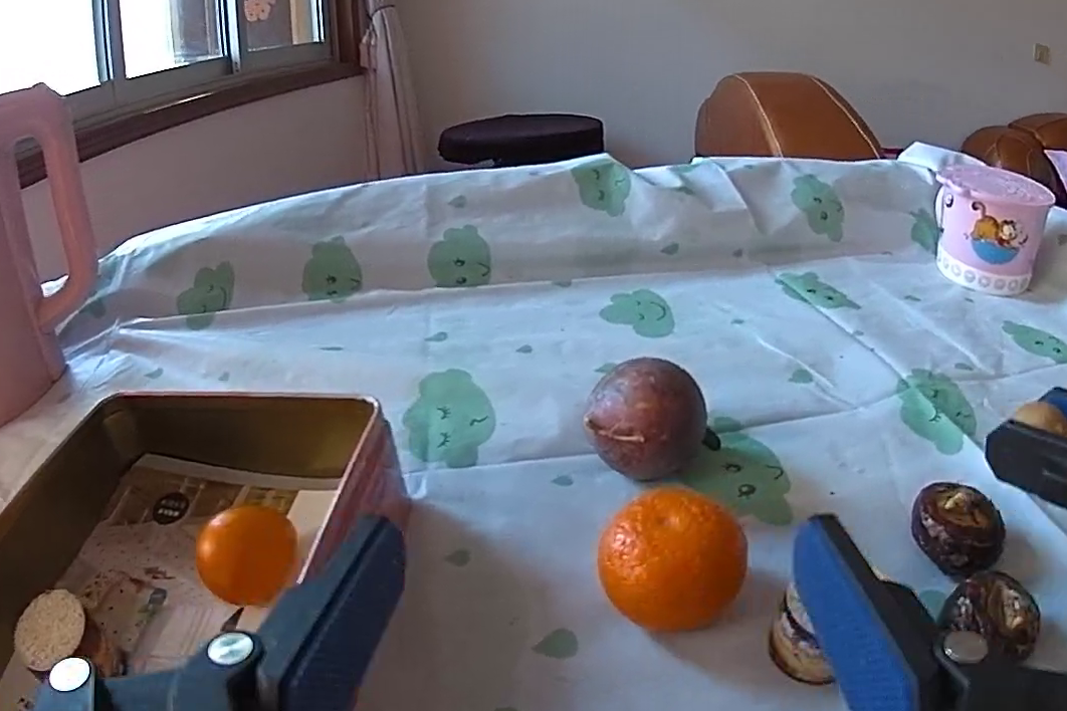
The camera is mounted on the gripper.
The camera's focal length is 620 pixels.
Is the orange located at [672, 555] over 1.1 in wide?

Yep.

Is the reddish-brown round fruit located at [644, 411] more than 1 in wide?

Yep.

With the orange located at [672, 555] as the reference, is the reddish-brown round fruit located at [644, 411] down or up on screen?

up

